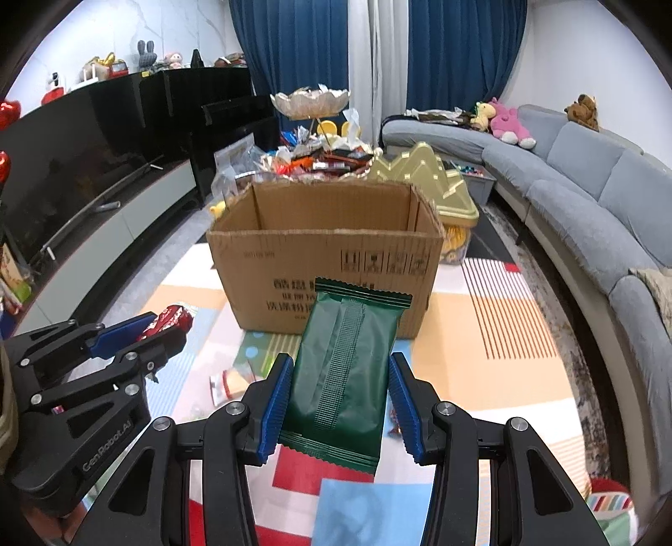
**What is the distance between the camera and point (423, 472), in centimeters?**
20.0 cm.

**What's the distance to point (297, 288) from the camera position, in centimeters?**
26.8 cm.

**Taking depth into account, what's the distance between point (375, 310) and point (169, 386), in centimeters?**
30.0 cm.

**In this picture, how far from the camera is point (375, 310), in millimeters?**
131 mm.

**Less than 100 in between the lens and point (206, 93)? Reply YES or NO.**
YES.

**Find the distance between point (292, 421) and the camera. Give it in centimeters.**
10.4 cm.

